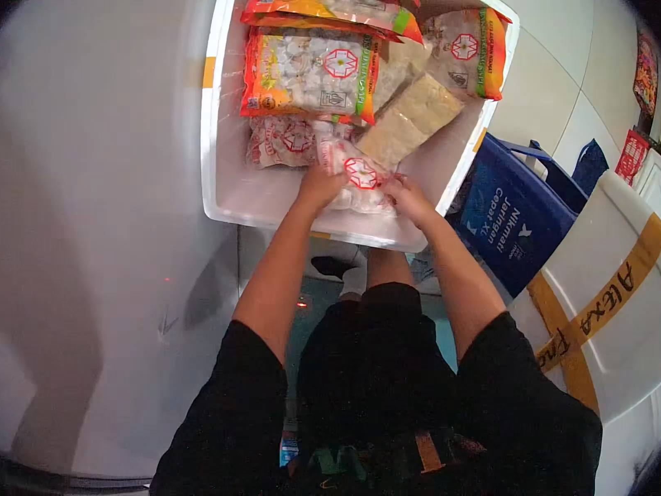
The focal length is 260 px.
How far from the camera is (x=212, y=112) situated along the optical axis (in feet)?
0.965

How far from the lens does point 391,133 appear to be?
16.14 inches

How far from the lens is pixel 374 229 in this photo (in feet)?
1.578

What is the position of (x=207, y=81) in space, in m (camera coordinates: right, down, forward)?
(-0.167, -0.232, 0.266)

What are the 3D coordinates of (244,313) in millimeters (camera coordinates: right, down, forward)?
(-108, 82, 300)

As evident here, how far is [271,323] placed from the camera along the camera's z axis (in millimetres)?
307

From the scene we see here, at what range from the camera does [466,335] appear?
0.961ft

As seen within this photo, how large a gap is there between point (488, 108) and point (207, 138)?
0.429 meters

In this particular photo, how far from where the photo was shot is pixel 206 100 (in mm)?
284

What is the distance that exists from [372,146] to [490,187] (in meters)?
0.366

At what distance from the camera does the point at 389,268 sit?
0.588m

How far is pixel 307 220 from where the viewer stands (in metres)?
0.358

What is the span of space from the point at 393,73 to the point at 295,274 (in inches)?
14.49

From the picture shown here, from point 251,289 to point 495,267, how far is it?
62.8 centimetres

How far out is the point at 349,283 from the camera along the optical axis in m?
0.883

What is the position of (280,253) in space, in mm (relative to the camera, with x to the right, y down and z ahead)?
(-66, 7, 331)
